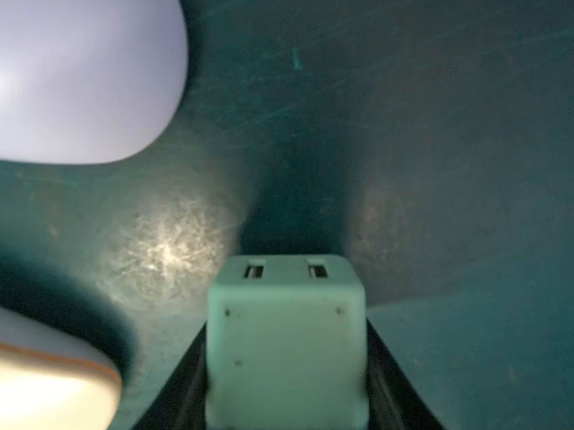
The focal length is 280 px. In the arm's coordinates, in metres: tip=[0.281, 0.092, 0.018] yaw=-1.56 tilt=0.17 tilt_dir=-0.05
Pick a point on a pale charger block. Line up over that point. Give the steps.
Pale charger block: pixel (285, 357)
Going straight down, the gripper lands at: (281, 340)
Error right in the picture ≈ 0.000 m
Error up in the picture ≈ 0.015 m (as if seen from straight overhead; perspective puts the point's pixel below the landing spot)
Picture right, in the arm's axes = (cos(yaw), sin(yaw)) = (cos(-1.56), sin(-1.56)) = (0.011, -1.000)
Picture up, in the arm's axes = (-sin(yaw), cos(yaw)) = (1.000, 0.011)
Move = error right · picture right + error up · picture up = 0.000 · (0.011, -1.000) + 0.015 · (1.000, 0.011) = (0.015, 0.000) m
New position = tip + move = (0.281, 0.092) + (0.015, 0.000) = (0.296, 0.092) m
Distance to move = √(0.015² + 0.000²) = 0.015 m
Lined up before the move (within 0.02 m)? 0.015 < 0.02, so yes
